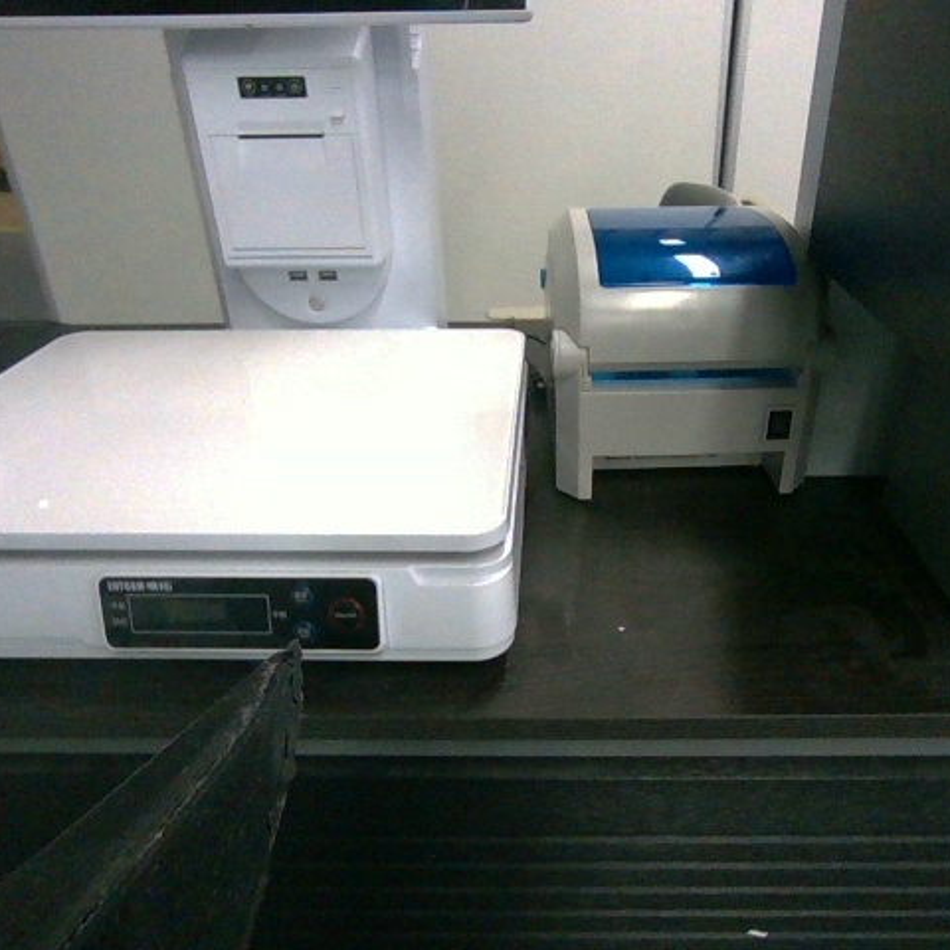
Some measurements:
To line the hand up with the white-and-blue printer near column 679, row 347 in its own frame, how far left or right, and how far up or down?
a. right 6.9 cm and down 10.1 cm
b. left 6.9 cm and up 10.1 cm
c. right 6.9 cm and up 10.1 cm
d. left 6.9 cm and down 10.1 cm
a.
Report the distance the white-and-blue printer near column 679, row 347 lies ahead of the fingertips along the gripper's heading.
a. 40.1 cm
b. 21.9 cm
a.
